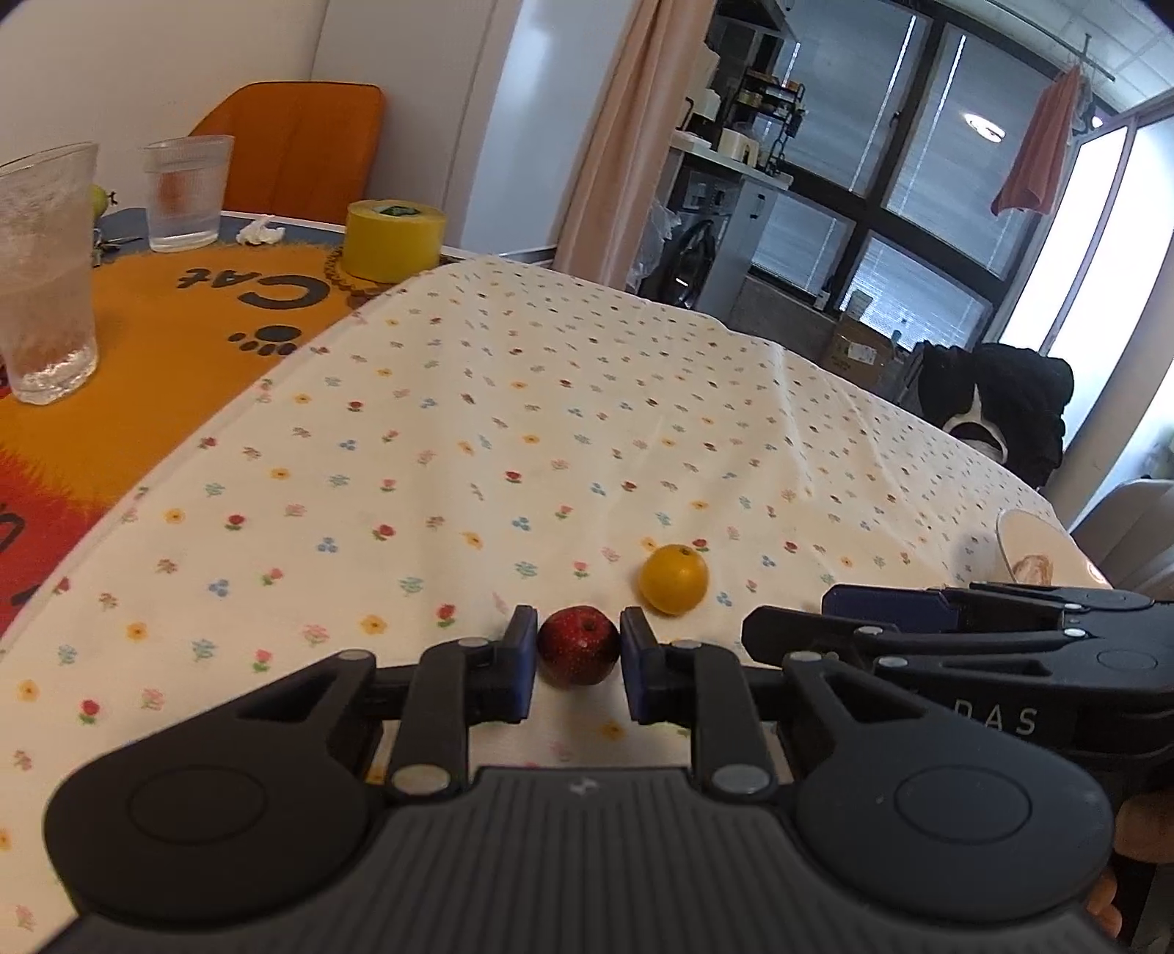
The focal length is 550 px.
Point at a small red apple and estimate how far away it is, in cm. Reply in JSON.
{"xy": [577, 637], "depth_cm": 13.7}
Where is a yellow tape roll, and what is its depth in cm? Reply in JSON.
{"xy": [393, 240], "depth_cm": 35.2}
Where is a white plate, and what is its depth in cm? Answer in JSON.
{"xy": [1041, 555], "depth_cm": 29.0}
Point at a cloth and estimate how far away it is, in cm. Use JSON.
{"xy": [495, 439], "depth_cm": 24.9}
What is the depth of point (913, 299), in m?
2.257
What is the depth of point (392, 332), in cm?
28.5
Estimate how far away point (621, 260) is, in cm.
120.3
